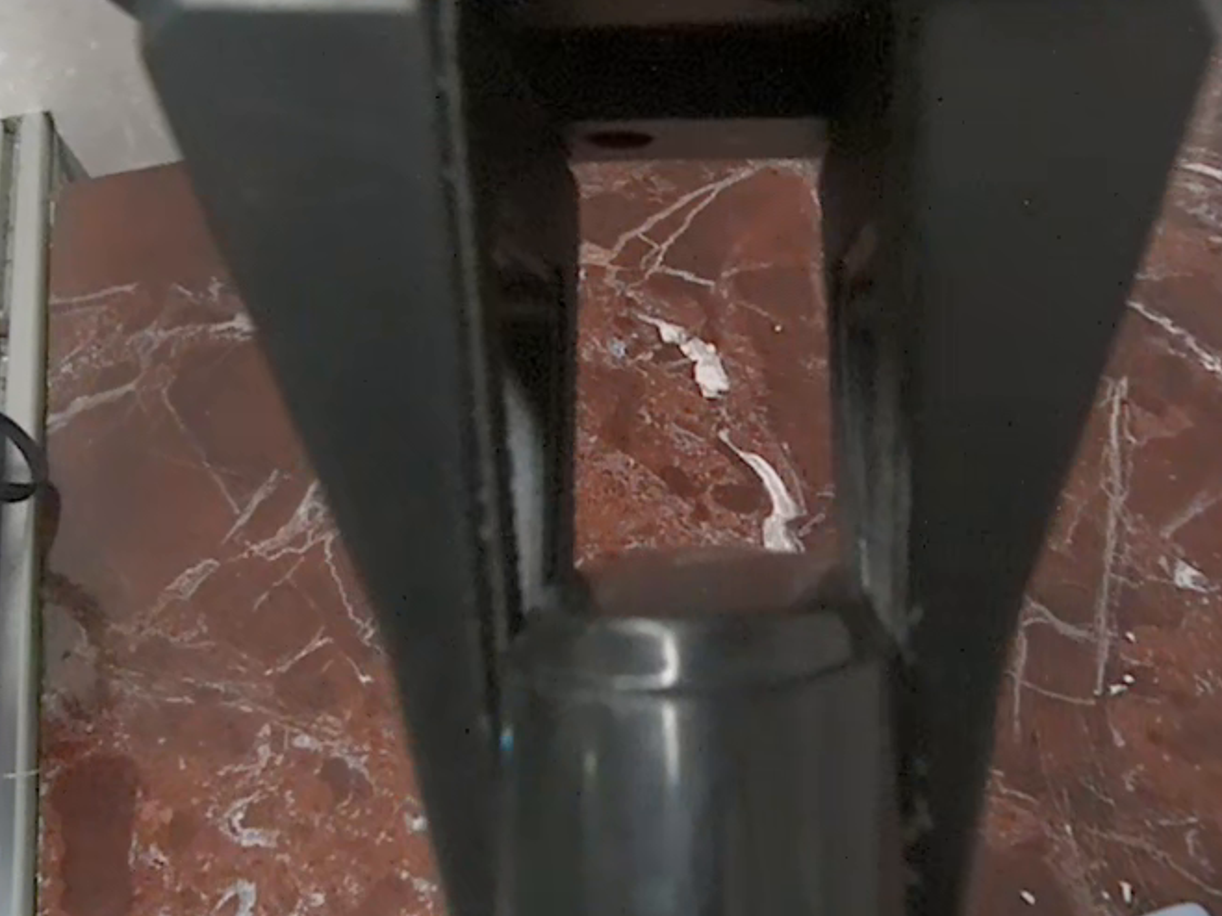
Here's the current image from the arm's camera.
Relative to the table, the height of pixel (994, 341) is 26 cm.
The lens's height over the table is 31 cm.
